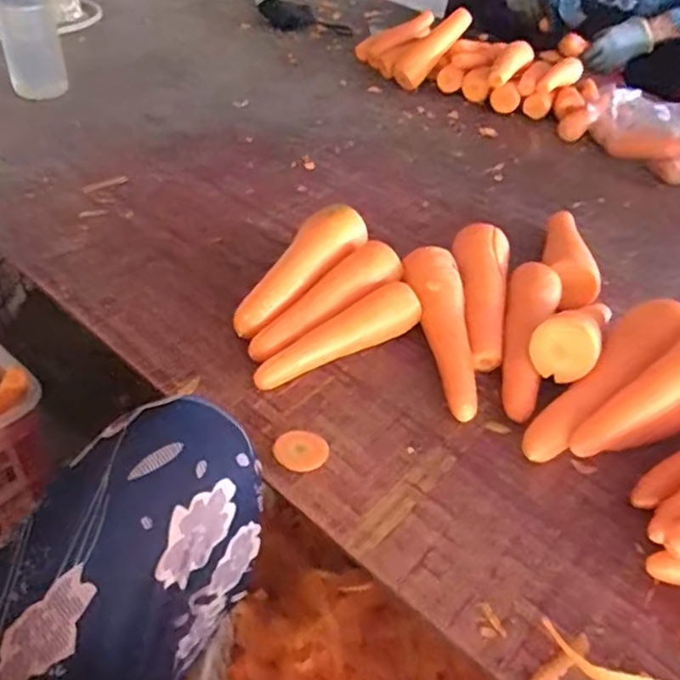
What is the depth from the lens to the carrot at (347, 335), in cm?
62.1
